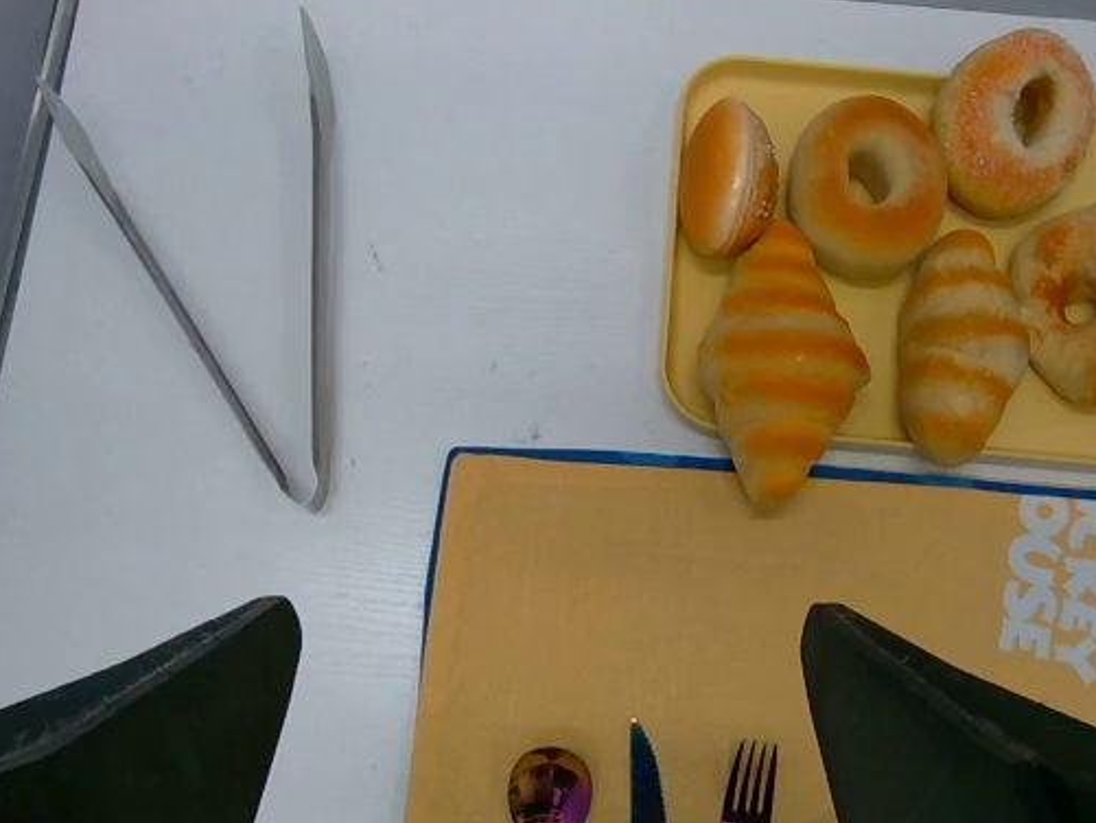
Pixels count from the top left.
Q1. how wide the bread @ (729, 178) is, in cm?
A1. 4.9 centimetres.

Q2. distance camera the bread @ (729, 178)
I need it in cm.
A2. 42.6 centimetres.

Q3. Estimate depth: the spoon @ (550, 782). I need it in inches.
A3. 15.3 inches.

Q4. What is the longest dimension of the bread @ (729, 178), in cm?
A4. 8.1 centimetres.

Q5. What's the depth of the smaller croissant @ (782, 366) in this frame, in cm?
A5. 39.8 centimetres.

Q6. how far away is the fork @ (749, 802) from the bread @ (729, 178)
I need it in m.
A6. 0.306 metres.

